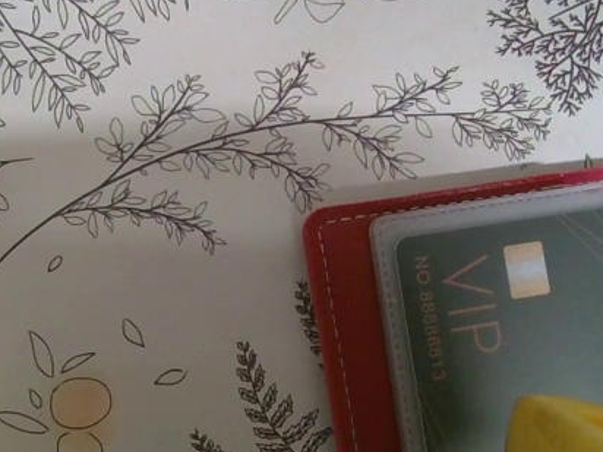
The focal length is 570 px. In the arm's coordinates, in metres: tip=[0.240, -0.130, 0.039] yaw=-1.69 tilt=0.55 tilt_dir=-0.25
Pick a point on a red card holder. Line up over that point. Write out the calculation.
Red card holder: pixel (338, 250)
Where the gripper would land: (221, 390)
Error right in the picture ≈ 0.025 m
Error up in the picture ≈ 0.029 m
Picture right, in the arm's axes = (cos(yaw), sin(yaw)) = (cos(-1.69), sin(-1.69)) = (-0.119, -0.993)
Picture up, in the arm's axes = (-sin(yaw), cos(yaw)) = (0.993, -0.119)
Move = error right × picture right + error up × picture up = 0.025 × (-0.119, -0.993) + 0.029 × (0.993, -0.119) = (0.026, -0.028) m
Goal = tip + move = (0.240, -0.130) + (0.026, -0.028) = (0.266, -0.158) m
Length of the move = √(0.026² + (-0.028)²) = 0.038 m
Lined up before the move (within 0.02 m)? 0.038 ≥ 0.02, so no
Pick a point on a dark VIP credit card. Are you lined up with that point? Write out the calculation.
Dark VIP credit card: pixel (540, 303)
Where the gripper would land: (221, 390)
Error right in the picture ≈ 0.065 m
Error up in the picture ≈ 0.017 m
Picture right, in the arm's axes = (cos(yaw), sin(yaw)) = (cos(-1.69), sin(-1.69)) = (-0.119, -0.993)
Picture up, in the arm's axes = (-sin(yaw), cos(yaw)) = (0.993, -0.119)
Move = error right × picture right + error up × picture up = 0.065 × (-0.119, -0.993) + 0.017 × (0.993, -0.119) = (0.009, -0.067) m
Goal = tip + move = (0.240, -0.130) + (0.009, -0.067) = (0.249, -0.197) m
Length of the move = √(0.009² + (-0.067)²) = 0.068 m
Lined up (within 0.02 m)? 0.068 ≥ 0.02, so no
